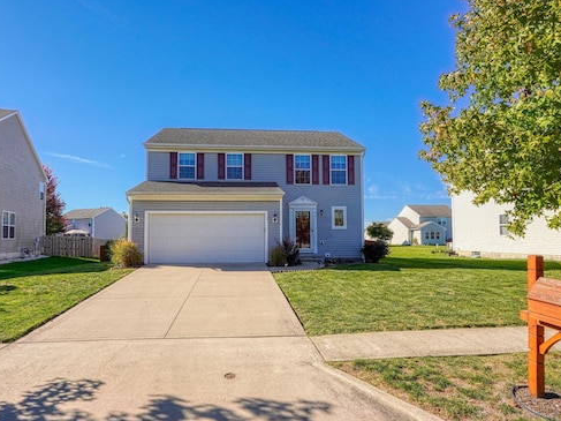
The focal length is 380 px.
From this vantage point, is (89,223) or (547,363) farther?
(89,223)

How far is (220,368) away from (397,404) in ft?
7.19

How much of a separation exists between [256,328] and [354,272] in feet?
25.1

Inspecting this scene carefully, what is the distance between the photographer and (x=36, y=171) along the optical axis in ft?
79.9

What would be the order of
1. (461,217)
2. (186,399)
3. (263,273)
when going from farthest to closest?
(461,217) > (263,273) > (186,399)

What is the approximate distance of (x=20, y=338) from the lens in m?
6.15

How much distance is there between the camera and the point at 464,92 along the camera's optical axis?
749cm

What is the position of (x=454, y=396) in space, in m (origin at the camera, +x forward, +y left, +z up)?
(4.04, -1.78, -1.91)

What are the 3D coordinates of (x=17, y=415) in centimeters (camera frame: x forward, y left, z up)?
(365, 257, -201)

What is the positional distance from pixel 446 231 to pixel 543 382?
177ft

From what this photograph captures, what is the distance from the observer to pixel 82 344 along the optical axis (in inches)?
233

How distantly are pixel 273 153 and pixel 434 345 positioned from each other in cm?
1456

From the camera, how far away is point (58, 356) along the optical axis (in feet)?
17.4

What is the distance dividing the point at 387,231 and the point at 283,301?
98.1 feet

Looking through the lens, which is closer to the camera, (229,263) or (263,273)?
(263,273)

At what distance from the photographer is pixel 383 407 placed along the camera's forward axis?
12.7 ft

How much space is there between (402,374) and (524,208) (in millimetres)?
2630

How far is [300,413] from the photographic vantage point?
147 inches

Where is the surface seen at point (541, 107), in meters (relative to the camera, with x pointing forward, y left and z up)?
(4.68, -3.11, 1.22)

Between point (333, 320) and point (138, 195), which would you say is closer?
point (333, 320)

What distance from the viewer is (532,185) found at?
4.56m

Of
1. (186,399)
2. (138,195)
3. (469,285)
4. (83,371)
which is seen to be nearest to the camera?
(186,399)

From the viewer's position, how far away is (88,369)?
4848 millimetres
